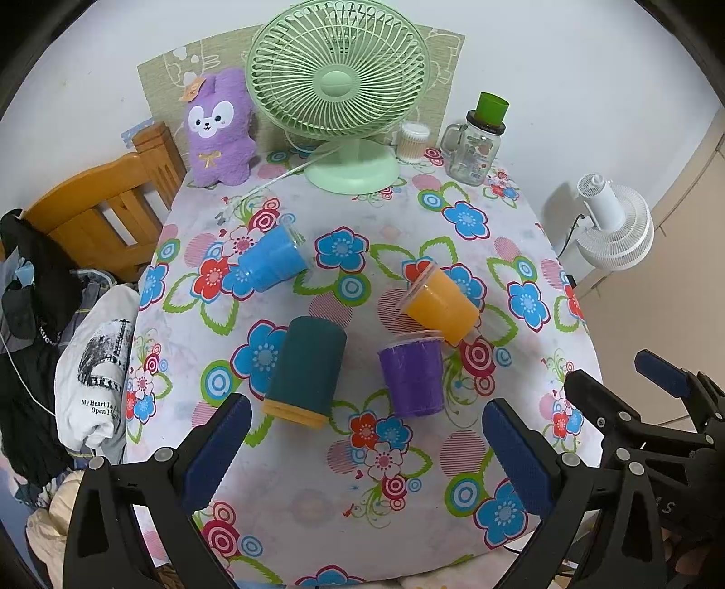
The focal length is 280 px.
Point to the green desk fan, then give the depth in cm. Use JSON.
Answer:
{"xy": [337, 85], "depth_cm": 22.6}

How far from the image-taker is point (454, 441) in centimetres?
28.4

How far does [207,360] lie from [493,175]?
633mm

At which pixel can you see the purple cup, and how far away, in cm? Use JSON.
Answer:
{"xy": [413, 378], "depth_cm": 25.5}

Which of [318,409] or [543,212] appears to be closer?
[318,409]

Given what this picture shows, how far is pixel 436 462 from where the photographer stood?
273 millimetres

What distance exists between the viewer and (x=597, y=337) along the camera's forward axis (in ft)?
3.520

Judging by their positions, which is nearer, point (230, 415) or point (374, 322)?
point (230, 415)

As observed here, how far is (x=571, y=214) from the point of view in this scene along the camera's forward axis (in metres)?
0.755

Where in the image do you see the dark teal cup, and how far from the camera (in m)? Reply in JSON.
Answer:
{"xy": [307, 369], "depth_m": 0.259}

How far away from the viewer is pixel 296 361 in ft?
0.853

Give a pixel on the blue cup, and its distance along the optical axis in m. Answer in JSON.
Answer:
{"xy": [268, 262], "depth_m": 0.305}

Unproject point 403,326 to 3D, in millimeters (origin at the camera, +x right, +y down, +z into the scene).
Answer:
(47, 13, 339)

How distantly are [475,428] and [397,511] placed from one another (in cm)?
13.1

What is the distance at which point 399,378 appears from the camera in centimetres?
25.9

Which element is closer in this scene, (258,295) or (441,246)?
(258,295)

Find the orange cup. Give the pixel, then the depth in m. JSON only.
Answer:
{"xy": [442, 308], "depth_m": 0.293}

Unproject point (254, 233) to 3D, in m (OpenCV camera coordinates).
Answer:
(-0.168, -0.126, 0.389)

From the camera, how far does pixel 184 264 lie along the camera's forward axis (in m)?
0.358

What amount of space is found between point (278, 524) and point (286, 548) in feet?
0.104

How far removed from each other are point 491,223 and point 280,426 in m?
0.450

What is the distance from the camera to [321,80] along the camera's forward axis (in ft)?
0.714
